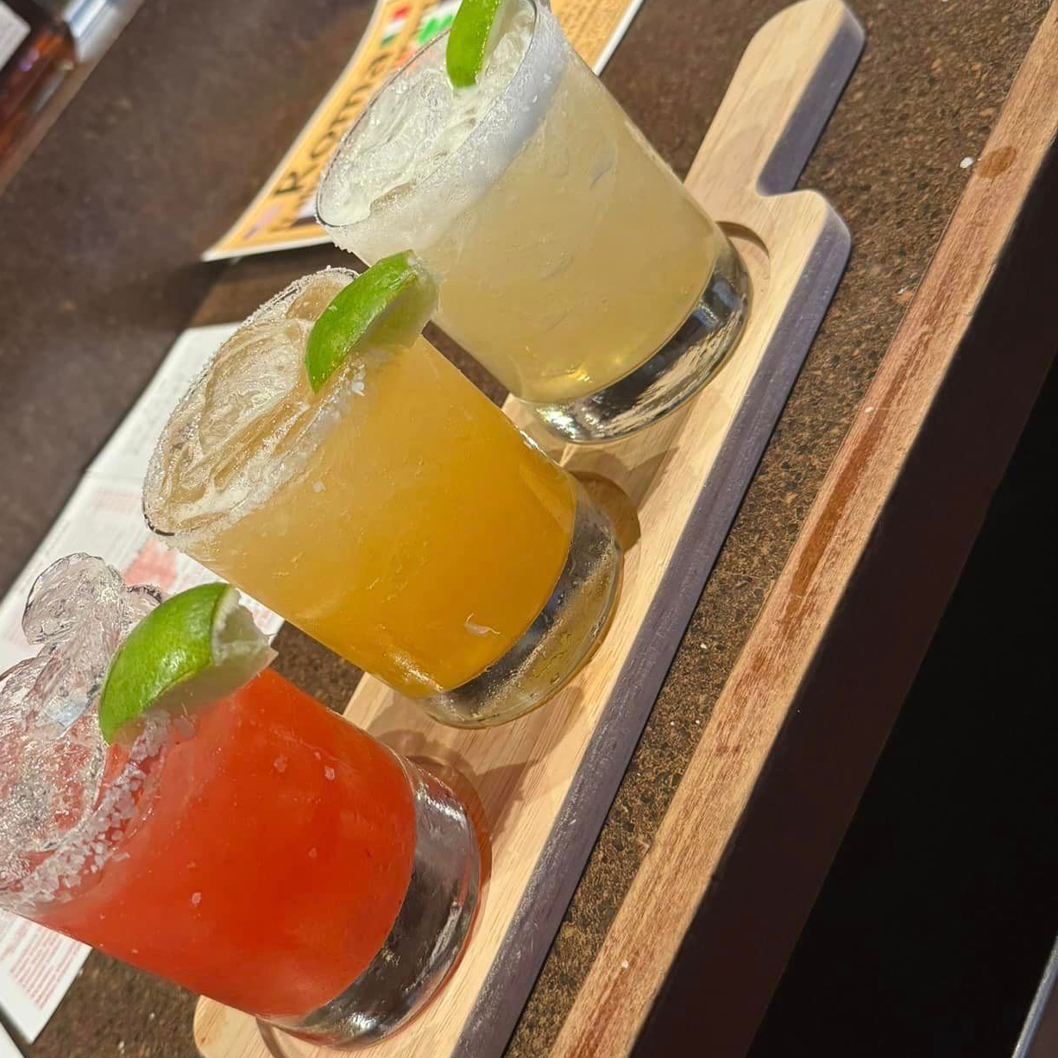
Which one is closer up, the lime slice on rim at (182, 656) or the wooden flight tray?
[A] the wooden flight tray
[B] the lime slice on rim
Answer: B
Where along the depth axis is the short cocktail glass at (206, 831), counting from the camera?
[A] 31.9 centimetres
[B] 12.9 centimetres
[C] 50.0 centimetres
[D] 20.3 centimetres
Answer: A
